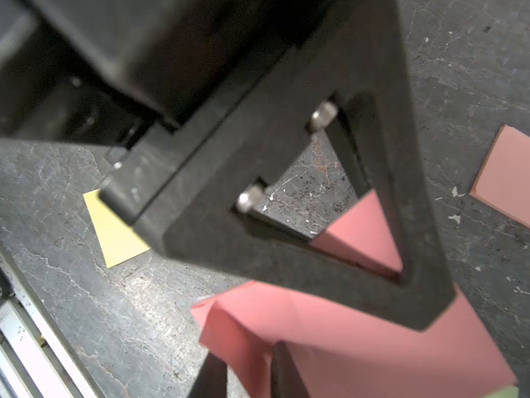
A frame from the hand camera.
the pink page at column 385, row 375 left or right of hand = Right
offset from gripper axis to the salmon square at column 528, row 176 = Right 26.7 cm, down 2.5 cm
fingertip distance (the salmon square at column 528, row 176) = 33.2 cm
